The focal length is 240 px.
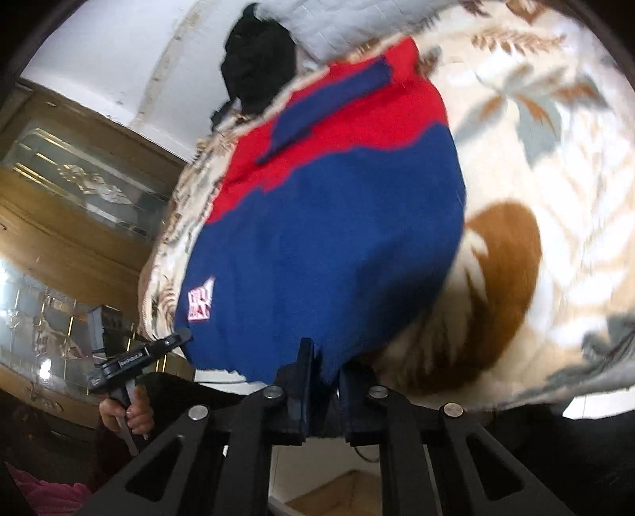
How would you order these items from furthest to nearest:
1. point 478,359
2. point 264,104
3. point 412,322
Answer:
point 264,104 → point 412,322 → point 478,359

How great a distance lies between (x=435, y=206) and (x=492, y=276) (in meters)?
0.050

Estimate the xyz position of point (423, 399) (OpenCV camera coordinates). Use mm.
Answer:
(57, 67, 117)

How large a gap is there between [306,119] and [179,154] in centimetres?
139.5

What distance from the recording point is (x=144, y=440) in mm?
224

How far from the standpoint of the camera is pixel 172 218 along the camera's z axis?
0.681m

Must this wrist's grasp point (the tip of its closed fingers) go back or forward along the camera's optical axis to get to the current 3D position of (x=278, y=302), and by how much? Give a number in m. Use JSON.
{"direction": "forward", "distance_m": 0.054}

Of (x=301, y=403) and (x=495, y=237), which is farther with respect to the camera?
(x=495, y=237)

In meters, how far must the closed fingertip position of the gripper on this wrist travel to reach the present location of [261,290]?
0.092

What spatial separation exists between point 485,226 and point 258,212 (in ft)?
0.708

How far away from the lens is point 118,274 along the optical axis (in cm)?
94.3

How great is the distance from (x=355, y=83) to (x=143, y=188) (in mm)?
1385

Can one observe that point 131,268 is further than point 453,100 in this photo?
Yes

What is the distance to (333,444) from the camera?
21.11 inches

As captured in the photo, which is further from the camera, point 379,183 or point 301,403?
point 379,183

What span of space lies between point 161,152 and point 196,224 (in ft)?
3.759

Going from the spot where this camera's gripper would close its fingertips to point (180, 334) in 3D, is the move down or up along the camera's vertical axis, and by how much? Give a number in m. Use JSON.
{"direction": "down", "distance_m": 0.039}

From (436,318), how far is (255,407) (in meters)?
0.097

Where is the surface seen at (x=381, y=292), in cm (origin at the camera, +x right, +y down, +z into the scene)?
(3.2, 0.7, 12.8)

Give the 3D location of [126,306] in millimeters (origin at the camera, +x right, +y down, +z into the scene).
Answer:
(-1035, 138, 984)

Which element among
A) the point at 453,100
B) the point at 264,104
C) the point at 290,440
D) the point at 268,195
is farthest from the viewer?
the point at 264,104

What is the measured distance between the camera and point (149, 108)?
0.885 m

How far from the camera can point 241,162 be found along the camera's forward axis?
1.262ft

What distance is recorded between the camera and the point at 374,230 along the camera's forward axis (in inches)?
5.55

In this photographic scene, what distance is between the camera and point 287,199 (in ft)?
0.696

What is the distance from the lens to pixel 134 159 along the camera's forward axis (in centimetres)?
98.9

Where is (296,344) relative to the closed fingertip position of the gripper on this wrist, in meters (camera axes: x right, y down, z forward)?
(-0.019, 0.008, 0.035)
